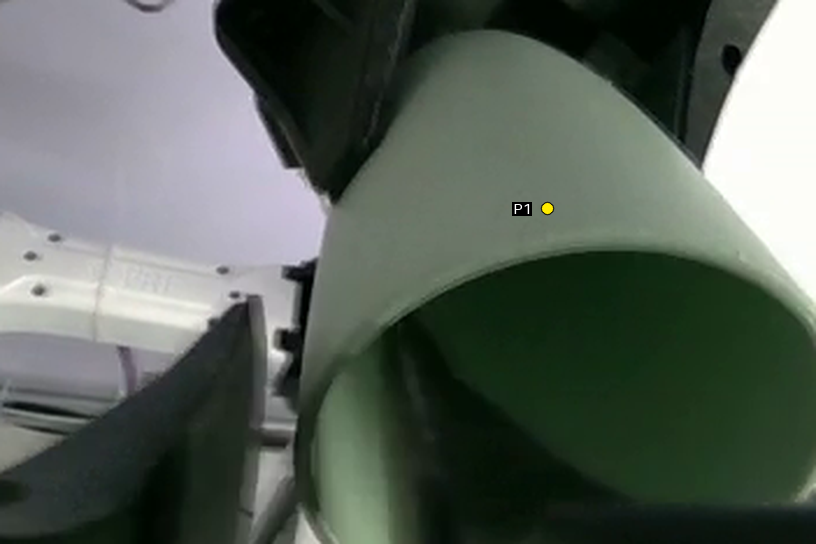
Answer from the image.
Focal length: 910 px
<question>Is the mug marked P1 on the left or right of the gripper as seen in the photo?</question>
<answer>right</answer>
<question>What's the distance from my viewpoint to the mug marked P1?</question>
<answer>0.112 meters</answer>
